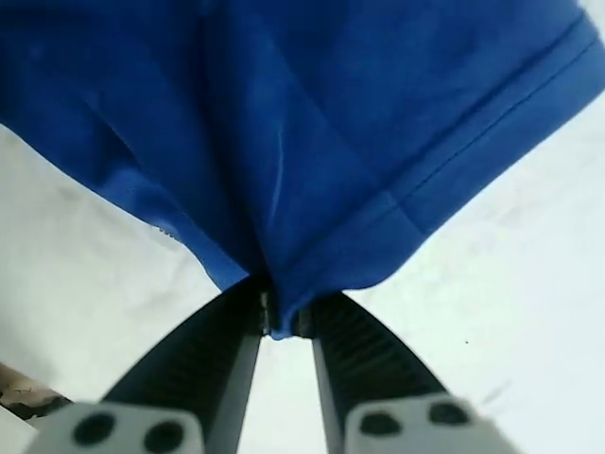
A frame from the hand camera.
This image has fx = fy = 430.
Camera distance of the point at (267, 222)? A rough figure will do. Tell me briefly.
That's 5 in.
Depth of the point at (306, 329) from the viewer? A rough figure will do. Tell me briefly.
Roughly 5 in from the viewpoint.
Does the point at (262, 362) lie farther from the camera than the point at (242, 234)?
Yes.
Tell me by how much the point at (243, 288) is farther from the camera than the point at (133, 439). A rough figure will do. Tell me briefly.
That's about 2 in.
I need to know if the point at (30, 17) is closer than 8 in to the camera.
Yes.
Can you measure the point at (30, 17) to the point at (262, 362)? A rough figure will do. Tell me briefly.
About 6 in, straight-line.
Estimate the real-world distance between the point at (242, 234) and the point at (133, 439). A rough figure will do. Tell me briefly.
The distance is about 3 in.
